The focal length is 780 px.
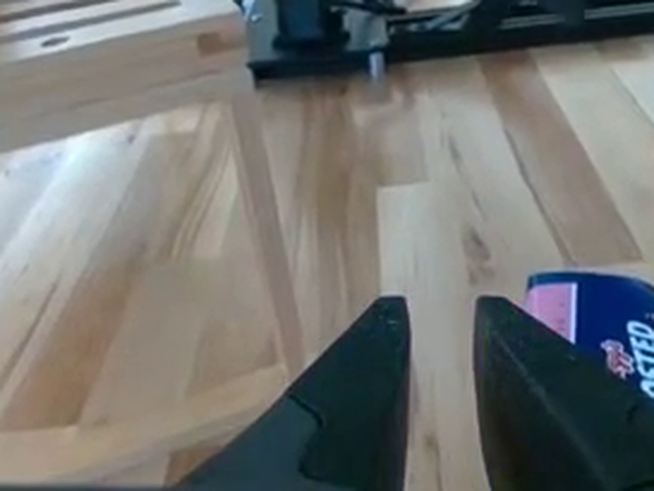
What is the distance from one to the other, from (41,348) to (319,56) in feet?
1.092

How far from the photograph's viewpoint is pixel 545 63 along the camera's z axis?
0.588 meters

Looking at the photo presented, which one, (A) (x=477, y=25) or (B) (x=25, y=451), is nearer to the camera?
(B) (x=25, y=451)

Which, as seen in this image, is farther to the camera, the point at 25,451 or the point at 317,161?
the point at 317,161

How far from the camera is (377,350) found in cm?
8.6

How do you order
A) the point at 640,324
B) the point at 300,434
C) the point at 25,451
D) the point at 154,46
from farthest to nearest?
the point at 25,451
the point at 154,46
the point at 640,324
the point at 300,434

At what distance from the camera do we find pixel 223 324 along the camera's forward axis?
0.380 meters

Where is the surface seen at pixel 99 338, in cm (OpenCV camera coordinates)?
(-10.9, 4.5, 38.6)

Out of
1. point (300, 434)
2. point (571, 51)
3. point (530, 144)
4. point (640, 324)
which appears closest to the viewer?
point (300, 434)

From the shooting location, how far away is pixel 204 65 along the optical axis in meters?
0.245

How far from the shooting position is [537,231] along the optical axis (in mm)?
406

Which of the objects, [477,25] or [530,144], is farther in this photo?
[477,25]

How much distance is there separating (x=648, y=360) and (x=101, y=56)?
0.174 meters

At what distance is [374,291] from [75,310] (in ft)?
0.505

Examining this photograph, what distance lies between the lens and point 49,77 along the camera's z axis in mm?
232

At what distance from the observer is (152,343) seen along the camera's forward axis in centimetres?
37.6

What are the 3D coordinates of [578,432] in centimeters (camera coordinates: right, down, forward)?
(2.2, 1.6, 6.8)

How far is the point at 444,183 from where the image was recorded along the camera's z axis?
0.461 metres

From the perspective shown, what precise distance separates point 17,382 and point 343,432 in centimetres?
33.5

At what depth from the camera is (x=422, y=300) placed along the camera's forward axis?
14.68 inches

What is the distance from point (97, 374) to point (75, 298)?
0.224 ft

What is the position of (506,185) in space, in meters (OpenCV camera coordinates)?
(0.106, -0.035, 0.448)

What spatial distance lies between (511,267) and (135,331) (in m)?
0.187
